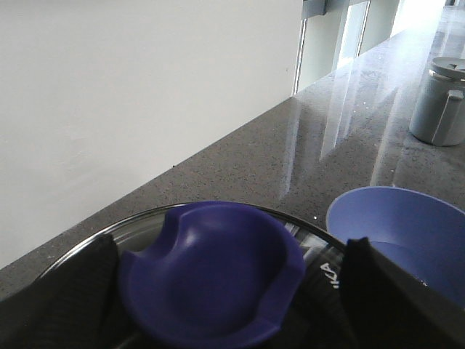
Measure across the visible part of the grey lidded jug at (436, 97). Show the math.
Physical size ≈ 14.2 cm
Endpoints: (436, 57), (436, 145)
Size in pixels = 145 - 57 = 88 px
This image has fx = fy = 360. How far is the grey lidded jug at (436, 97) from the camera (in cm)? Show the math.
Depth = focal length * physical size / size in pixels = 360 * 14.2 / 88 = 58.1 cm
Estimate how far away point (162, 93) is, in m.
0.443
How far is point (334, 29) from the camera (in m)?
1.527
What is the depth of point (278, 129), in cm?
62.7
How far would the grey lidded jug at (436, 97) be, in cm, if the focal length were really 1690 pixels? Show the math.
Depth = focal length * physical size / size in pixels = 1690 * 14.2 / 88 = 272.7 cm
